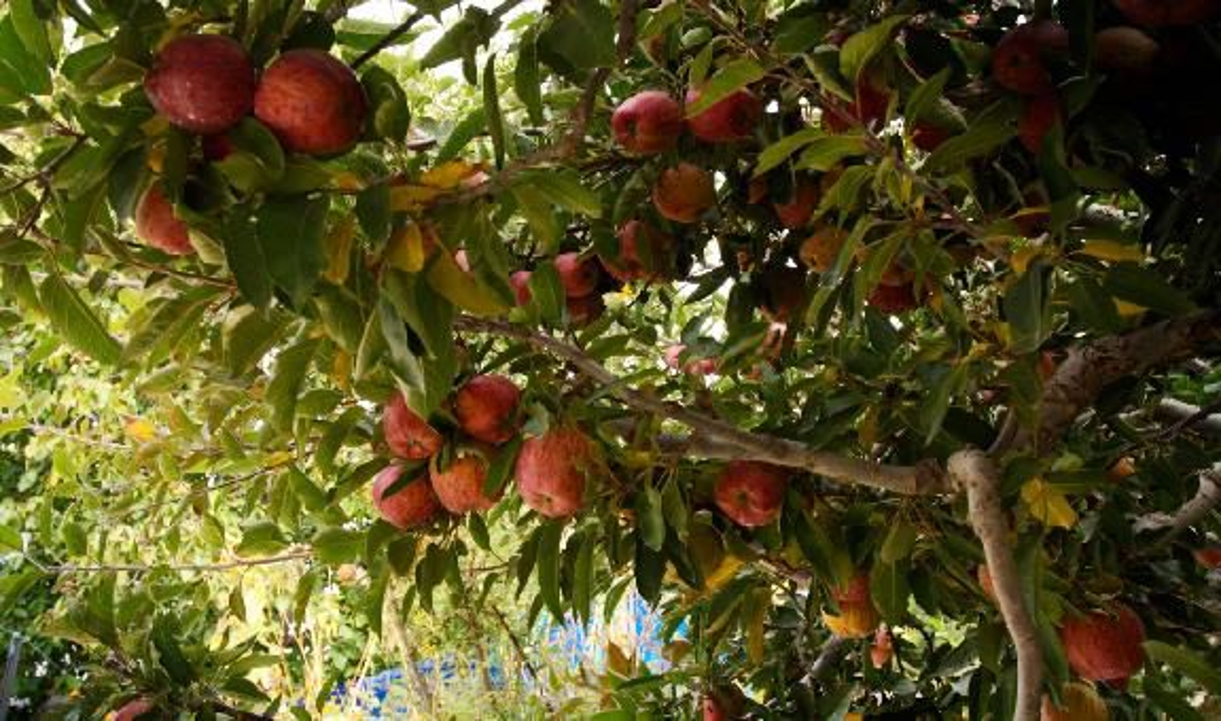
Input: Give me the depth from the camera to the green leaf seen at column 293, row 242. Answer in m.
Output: 1.13 m
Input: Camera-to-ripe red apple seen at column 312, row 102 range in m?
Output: 1.16 m
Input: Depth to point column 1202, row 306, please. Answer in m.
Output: 1.56 m
